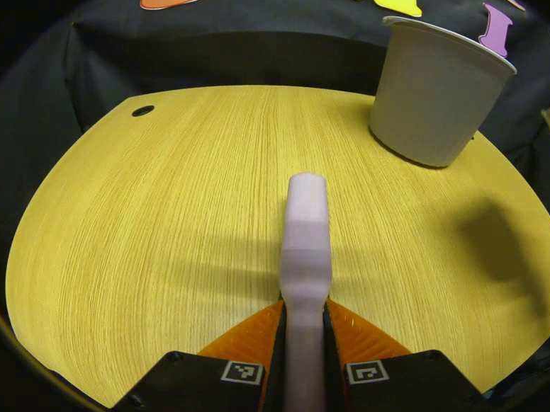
The spot at pixel (236, 287) appears at a camera distance of 17.1 cm.
From the look of it, the worktop at pixel (176, 201) is 22.6 cm from the camera.
The broom at pixel (305, 236) sits 13.9 cm from the camera.
Out of the spot at pixel (187, 275) and the spot at pixel (144, 92), the one further from the camera is the spot at pixel (144, 92).
